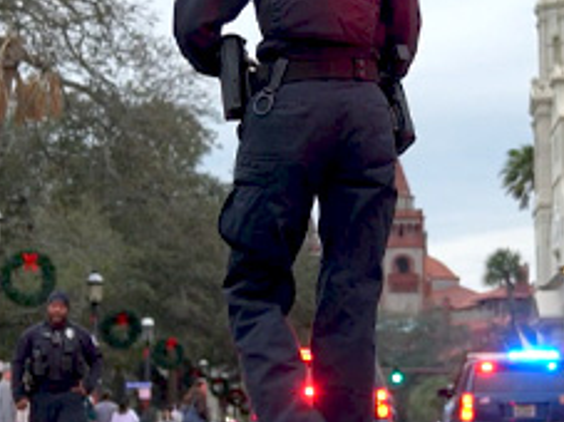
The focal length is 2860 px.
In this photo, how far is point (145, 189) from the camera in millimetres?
47017

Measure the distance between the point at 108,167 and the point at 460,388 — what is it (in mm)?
12890

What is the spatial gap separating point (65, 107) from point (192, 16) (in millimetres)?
35402

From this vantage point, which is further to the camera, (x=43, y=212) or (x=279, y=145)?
(x=43, y=212)

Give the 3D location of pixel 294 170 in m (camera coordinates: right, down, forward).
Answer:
(0.03, -0.10, 6.99)

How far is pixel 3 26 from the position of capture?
140 feet

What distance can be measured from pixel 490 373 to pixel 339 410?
2717cm

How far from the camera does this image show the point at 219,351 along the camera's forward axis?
6620 centimetres

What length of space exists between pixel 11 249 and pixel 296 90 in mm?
41253

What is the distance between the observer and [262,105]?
705cm

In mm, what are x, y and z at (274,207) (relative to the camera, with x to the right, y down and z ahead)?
(-18, -9, 6937)

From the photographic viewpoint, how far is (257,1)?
23.8 feet

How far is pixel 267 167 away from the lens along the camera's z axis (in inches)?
275

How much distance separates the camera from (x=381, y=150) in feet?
23.3

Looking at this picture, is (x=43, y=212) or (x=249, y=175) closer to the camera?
(x=249, y=175)

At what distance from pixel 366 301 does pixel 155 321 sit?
51.1 metres

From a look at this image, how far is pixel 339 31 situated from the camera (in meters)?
7.10

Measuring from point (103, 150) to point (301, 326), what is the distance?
1816 cm

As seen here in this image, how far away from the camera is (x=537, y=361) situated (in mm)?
34312

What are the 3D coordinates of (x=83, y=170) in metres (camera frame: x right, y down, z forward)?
(-3.24, -0.67, 46.99)

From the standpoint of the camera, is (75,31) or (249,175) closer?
(249,175)
